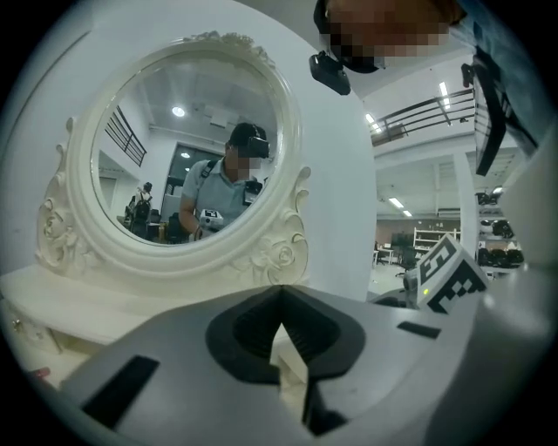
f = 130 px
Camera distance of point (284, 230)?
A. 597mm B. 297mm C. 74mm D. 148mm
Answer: B
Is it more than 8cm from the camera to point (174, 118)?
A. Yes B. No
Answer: A
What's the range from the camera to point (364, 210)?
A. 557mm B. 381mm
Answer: A
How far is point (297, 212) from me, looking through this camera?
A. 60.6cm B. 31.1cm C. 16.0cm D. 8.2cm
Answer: B
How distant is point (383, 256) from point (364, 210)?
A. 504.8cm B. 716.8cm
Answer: A
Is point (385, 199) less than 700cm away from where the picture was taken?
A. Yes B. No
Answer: A
